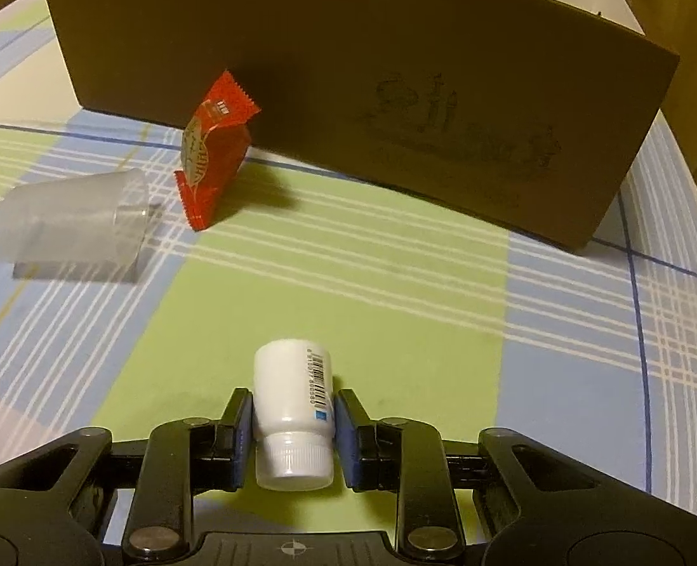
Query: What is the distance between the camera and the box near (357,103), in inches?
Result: Roughly 8.4 in from the viewpoint.
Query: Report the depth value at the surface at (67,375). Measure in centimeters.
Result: About 16.9 cm.
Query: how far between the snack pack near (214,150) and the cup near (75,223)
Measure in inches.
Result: My estimate is 2.9 in.
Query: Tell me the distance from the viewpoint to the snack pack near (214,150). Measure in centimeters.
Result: Depth: 20.7 cm.
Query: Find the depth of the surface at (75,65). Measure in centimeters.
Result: I'd estimate 25.3 cm.
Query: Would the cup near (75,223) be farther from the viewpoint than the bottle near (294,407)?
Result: Yes.
